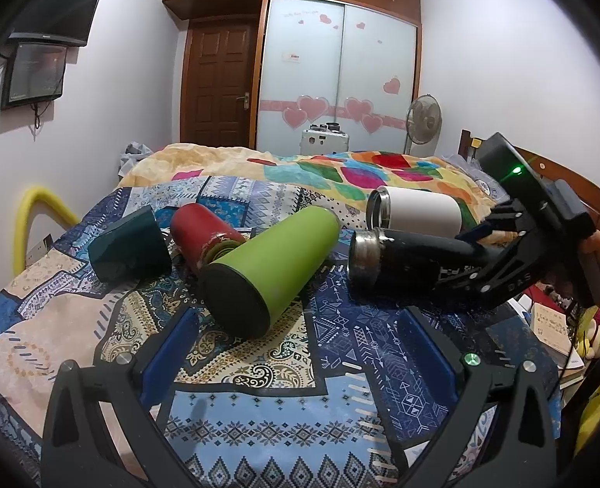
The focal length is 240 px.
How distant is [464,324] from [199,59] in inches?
118.73

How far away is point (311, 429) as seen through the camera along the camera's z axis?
0.106m

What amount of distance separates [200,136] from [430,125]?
7.704 ft

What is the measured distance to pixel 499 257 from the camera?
146mm

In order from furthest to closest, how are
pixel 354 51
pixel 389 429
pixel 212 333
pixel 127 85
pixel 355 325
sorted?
pixel 354 51 > pixel 127 85 > pixel 355 325 > pixel 212 333 > pixel 389 429

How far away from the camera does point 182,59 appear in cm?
183.9

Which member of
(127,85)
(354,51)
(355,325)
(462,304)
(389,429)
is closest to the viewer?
(389,429)

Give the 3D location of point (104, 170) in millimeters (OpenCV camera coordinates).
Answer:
(-1302, -481, 1133)

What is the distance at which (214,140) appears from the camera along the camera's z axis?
94.97 inches

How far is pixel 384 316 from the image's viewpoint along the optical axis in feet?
0.659

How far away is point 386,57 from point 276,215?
216.4 cm

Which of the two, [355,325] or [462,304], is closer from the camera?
[355,325]

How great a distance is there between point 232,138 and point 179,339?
2.735 meters

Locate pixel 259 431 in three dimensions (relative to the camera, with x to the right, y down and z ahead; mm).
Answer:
(-22, 103, 100)

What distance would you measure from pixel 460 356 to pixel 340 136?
1798mm

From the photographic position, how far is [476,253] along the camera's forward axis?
193 millimetres

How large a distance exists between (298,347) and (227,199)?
15.94 inches

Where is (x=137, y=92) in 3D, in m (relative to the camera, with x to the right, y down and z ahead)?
(-1.340, -1.243, 1.318)

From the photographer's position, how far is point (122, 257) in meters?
0.189

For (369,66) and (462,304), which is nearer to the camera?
(462,304)

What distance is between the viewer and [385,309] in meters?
0.209

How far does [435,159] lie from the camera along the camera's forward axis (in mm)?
1142

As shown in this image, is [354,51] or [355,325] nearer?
[355,325]
